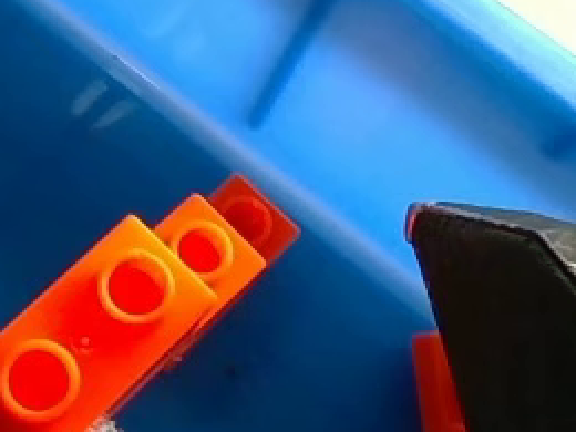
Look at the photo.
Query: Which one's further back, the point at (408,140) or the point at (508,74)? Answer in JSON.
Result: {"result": "point at (408,140)"}
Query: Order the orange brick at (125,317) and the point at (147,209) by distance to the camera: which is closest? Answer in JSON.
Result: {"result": "orange brick at (125,317)"}
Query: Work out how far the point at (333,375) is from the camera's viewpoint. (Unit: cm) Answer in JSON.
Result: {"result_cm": 16.2}
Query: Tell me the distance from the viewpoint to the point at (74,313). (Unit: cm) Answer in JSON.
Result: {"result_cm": 11.8}
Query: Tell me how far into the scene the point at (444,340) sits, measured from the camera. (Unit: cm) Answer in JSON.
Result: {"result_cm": 11.0}
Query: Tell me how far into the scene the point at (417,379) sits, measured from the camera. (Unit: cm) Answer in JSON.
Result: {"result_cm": 16.6}
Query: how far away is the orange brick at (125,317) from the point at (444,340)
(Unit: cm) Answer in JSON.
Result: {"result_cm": 4.1}
